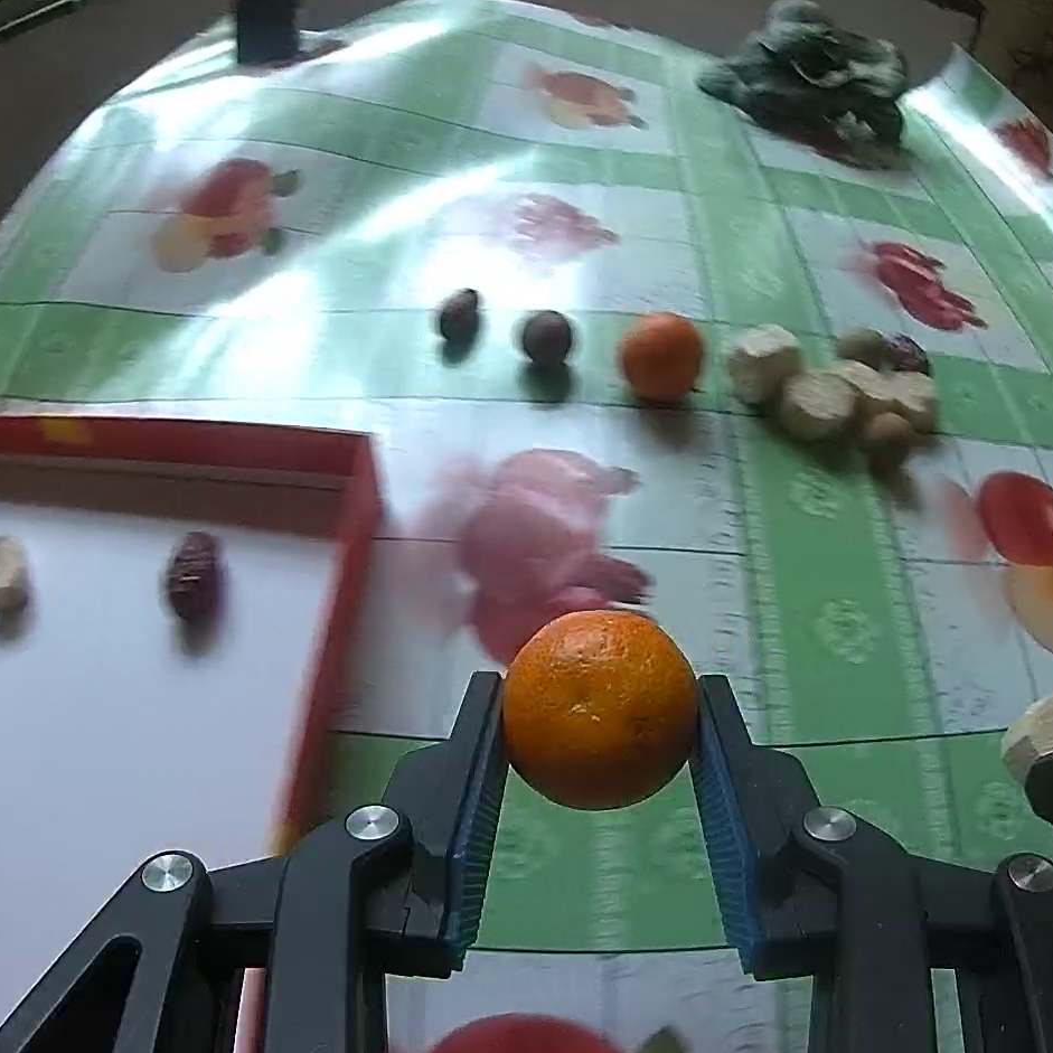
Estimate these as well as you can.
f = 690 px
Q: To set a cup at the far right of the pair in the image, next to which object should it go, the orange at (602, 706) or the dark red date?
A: The orange
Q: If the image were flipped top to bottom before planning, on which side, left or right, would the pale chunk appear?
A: Left
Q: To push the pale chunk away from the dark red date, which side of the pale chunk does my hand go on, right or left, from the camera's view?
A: Right
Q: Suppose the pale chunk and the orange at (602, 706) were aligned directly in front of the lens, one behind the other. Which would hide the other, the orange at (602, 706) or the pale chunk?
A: The orange
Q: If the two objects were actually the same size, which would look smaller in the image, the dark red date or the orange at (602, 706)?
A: The dark red date
